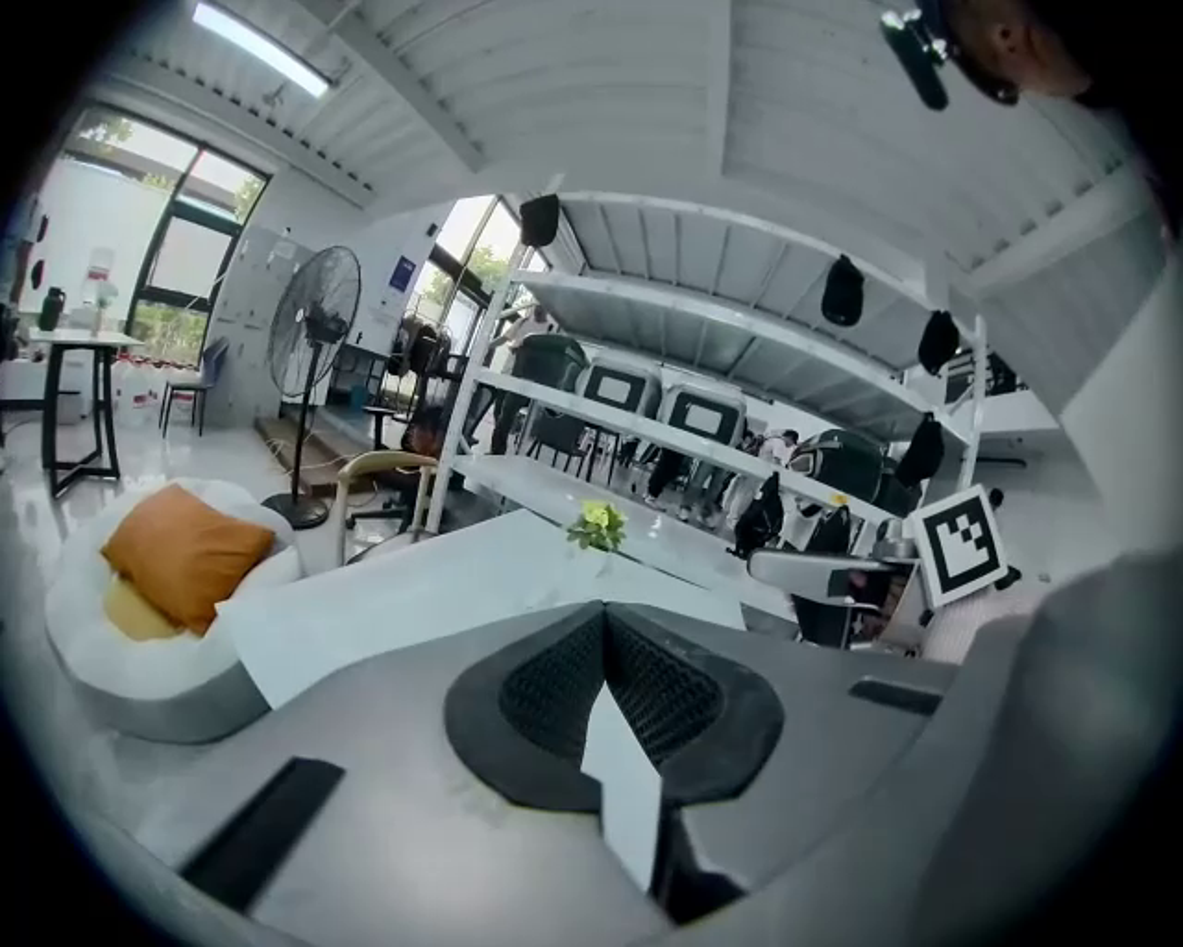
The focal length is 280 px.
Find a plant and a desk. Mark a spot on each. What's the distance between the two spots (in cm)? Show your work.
Plant: at (596, 526), depth ≈ 54.1 cm
Desk: at (407, 585), depth ≈ 33.6 cm
Offset across the image ≈ 27.3 cm
Depth offset = 54.1 - 33.6 = 20.5 cm
Total distance = √(offset across the image² + depth offset²) = √(27.3² + 20.5²) = 34.1 cm
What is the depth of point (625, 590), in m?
0.558
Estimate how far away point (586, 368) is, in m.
1.079
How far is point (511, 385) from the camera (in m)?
0.955
